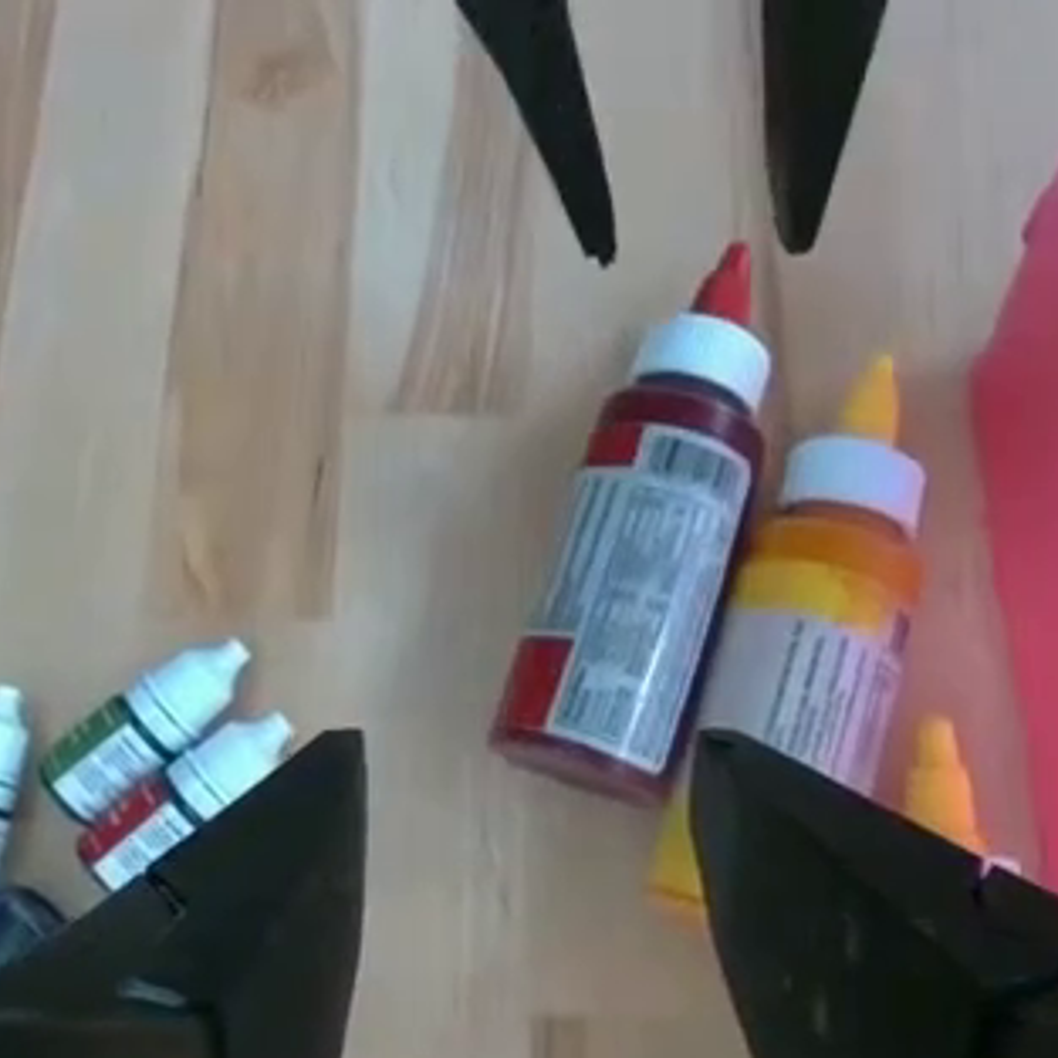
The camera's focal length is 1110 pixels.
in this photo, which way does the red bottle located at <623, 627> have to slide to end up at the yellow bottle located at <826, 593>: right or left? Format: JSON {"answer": "right"}
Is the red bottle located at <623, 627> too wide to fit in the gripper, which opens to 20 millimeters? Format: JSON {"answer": true}
